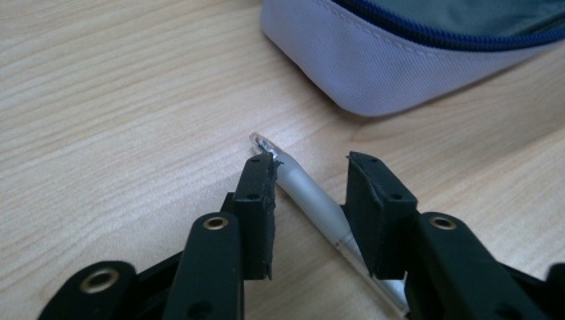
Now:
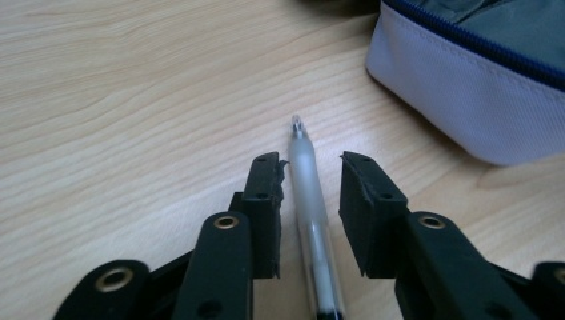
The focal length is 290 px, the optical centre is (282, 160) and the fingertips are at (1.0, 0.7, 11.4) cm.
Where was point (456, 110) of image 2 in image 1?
[321, 60]
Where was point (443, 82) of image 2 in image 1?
[307, 31]
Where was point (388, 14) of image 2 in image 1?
out of view
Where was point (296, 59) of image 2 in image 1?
[191, 15]
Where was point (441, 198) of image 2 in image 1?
[313, 150]
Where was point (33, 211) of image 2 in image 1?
out of view
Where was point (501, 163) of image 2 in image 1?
[366, 114]
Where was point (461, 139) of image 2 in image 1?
[330, 91]
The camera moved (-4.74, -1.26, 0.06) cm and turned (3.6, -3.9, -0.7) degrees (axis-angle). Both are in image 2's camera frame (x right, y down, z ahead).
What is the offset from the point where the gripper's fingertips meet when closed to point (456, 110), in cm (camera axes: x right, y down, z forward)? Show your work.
Match in image 1: (321, 60)
Lens distortion: small
Without the rotation = (321, 60) rotated by (-3.6, 3.9, 0.7) degrees = (341, 80)
Shift in x = 341 - 456 = -115 px
Pixels from centre = 341 - 282 = 59 px
Depth = (focal length * move right - pixels from centre * move ahead) / shift = (290 * (-4.74) - 59 * 0.06) / (-115) = (-1374.6 - 3.54) / (-115) = -1378.14 / (-115) = 12.0 cm
Right of the camera = (x - centre x) * depth / focal length = (456 - 282) * 12.0 / 290 = 7.2 cm
Down from the camera = (y - centre y) * depth / focal length = (110 - 160) * 12.0 / 290 = -2.1 cm
From the fingertips = (right, down, depth) - fingertips = (7.2, -2.1, 12.0) - (1.0, 0.7, 11.4) = (6.2, -2.8, 0.6) cm
Between the fingers? no
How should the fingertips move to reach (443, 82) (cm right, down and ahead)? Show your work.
Match in image 1: (307, 31)
Lens distortion: small
Without the rotation = (307, 31) rotated by (-3.6, 3.9, 0.7) degrees = (328, 52)
Shift in x = 328 - 443 = -115 px
Pixels from centre = 328 - 282 = 46 px
Depth = (focal length * move right - pixels from centre * move ahead) / shift = (290 * (-4.74) - 46 * 0.06) / (-115) = (-1374.6 - 2.76) / (-115) = -1377.36 / (-115) = 12.0 cm
Right of the camera = (x - centre x) * depth / focal length = (443 - 282) * 12.0 / 290 = 6.7 cm
Down from the camera = (y - centre y) * depth / focal length = (82 - 160) * 12.0 / 290 = -3.2 cm
From the fingertips = (right, down, depth) - fingertips = (6.7, -3.2, 12.0) - (1.0, 0.7, 11.4) = (5.7, -3.9, 0.6) cm
Between the fingers? no
